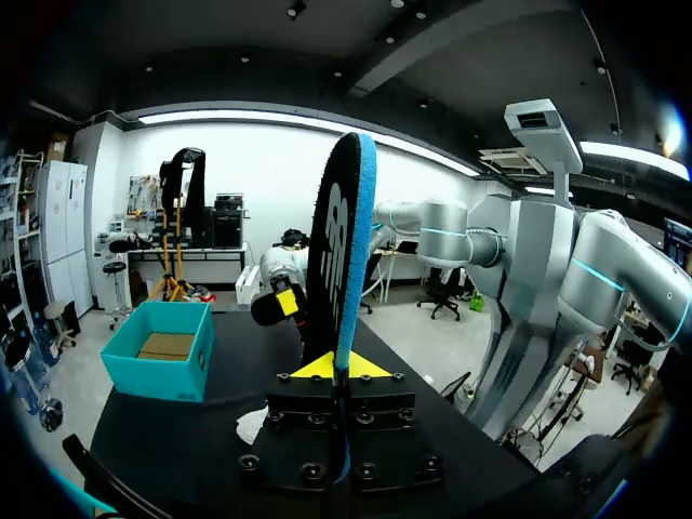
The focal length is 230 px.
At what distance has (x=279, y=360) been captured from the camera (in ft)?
2.275

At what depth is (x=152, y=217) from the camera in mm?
2321

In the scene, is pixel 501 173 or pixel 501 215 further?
pixel 501 173

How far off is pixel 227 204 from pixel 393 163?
2700mm

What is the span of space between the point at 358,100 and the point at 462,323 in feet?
11.358

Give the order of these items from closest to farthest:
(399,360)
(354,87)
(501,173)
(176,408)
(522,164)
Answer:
(176,408)
(399,360)
(354,87)
(522,164)
(501,173)

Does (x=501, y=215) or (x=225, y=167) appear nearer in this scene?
(x=501, y=215)

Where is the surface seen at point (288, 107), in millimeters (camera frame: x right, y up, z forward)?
(-729, 2054, 2402)

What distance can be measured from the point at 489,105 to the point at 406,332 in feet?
11.254

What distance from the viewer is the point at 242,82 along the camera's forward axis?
204.7 cm

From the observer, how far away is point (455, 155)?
3481 mm

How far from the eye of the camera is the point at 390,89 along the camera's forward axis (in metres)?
2.668

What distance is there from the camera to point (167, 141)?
218.2 cm

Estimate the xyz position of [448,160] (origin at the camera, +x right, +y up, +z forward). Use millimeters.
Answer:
(1862, 1871, 3482)

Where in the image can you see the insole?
(342, 249)

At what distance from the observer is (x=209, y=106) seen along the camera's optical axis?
78.79 inches

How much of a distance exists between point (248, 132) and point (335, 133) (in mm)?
1321

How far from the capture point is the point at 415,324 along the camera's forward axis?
8.803 ft
